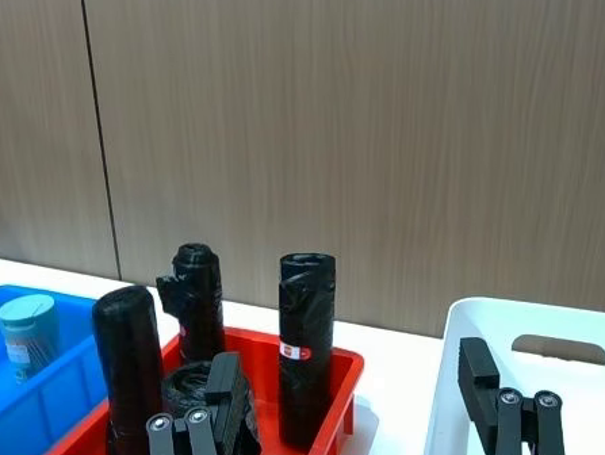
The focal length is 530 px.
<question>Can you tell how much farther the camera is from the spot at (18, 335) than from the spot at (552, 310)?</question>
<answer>3.0 inches.</answer>
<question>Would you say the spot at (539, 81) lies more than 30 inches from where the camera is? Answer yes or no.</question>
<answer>No.</answer>
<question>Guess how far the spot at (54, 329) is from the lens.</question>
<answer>21.5 inches.</answer>
